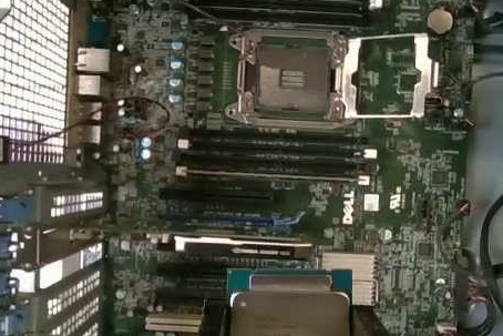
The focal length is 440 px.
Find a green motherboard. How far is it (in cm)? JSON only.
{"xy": [244, 165], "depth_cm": 34.7}
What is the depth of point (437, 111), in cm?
35.0
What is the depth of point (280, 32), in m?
0.347
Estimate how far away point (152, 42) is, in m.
0.348
